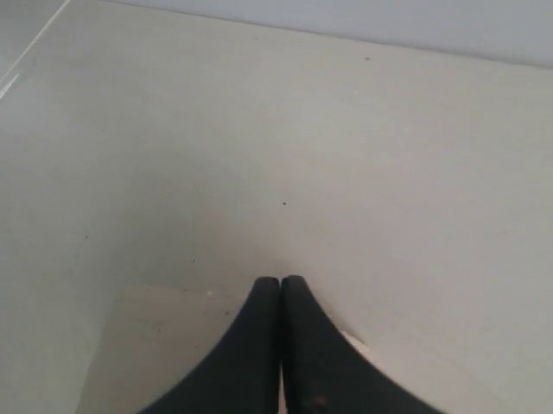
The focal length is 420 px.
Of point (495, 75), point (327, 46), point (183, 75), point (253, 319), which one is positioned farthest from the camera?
point (183, 75)

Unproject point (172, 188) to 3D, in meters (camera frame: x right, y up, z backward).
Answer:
(-0.078, 0.002, -0.322)

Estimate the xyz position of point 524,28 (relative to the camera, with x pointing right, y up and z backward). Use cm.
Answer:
(11.8, 7.7, -20.5)

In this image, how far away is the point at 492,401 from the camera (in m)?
0.16

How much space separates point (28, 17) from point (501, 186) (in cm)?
82.2

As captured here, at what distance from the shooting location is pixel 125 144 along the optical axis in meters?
0.39

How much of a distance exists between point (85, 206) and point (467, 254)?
0.30 m

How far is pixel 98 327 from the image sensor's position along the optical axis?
0.29 metres

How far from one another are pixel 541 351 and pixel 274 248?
0.14 meters

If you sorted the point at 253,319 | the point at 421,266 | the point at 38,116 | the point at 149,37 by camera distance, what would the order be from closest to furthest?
the point at 253,319, the point at 421,266, the point at 149,37, the point at 38,116

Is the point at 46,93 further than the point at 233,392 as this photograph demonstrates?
Yes

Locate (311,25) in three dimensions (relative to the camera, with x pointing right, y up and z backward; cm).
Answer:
(2.7, 12.3, -31.9)

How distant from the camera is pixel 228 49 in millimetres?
377

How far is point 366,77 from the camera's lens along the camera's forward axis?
279 mm

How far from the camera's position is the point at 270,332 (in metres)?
0.09

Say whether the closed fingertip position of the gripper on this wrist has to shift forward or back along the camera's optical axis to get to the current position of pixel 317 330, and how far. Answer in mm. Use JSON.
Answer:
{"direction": "back", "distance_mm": 34}

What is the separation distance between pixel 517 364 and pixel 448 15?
6.73 inches

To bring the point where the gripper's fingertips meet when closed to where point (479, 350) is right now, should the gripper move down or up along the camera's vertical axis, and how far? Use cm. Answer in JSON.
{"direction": "down", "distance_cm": 3.1}

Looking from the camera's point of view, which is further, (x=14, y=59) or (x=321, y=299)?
(x=14, y=59)

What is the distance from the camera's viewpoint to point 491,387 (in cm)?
16.6

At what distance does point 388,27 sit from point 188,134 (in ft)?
0.56

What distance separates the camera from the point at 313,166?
0.865 ft

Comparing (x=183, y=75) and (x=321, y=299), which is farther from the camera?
(x=183, y=75)

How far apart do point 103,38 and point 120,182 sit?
26.4 centimetres

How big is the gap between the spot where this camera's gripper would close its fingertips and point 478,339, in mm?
102

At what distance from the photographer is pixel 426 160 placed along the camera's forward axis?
0.747ft

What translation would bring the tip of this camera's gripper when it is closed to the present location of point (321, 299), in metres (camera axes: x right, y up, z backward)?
(0.022, -0.022, -0.098)
